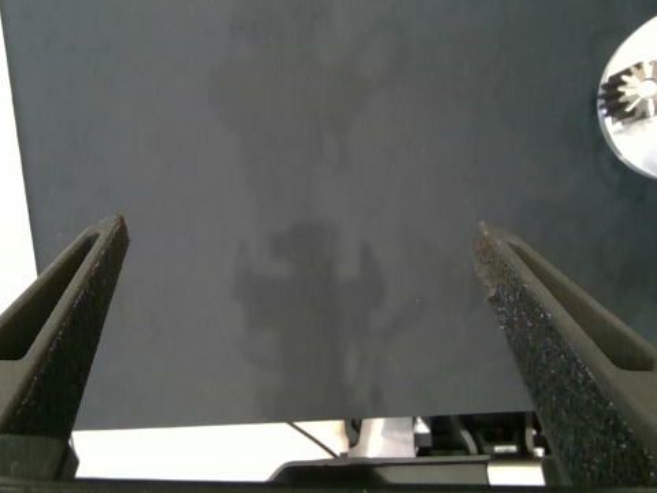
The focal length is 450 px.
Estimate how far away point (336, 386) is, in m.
0.42
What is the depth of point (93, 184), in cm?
42.1
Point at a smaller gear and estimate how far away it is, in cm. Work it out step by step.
Location: (638, 91)
Endpoints: (631, 67), (647, 116)
Span in pixels = sqrt((647 - 631)^2 + (116 - 67)^2) = 52 px
True span: about 4.1 cm
Depth = focal length * true span / span in pixels = 450 * 4.1 / 52 = 35.5 cm
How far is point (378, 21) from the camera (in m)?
0.38
